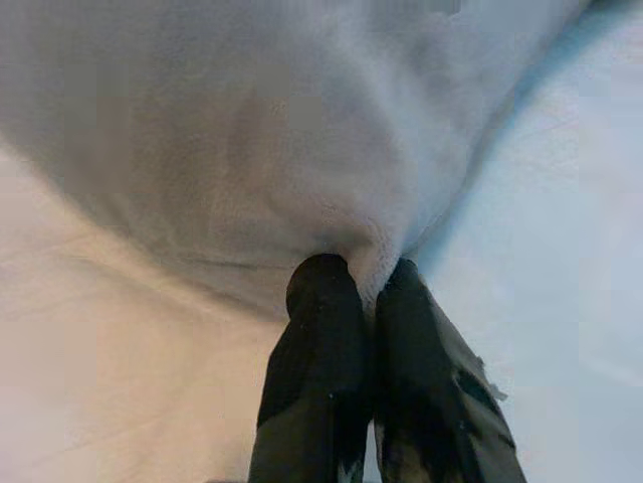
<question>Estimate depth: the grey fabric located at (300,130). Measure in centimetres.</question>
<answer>7.9 cm</answer>
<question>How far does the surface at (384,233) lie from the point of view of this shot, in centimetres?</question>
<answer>7.4 cm</answer>
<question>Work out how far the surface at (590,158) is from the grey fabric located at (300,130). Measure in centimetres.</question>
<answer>18.3 cm</answer>
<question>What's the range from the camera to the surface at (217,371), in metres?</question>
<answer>0.159 m</answer>
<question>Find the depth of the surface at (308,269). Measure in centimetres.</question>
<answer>7.6 cm</answer>
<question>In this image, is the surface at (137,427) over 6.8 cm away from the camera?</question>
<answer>Yes</answer>
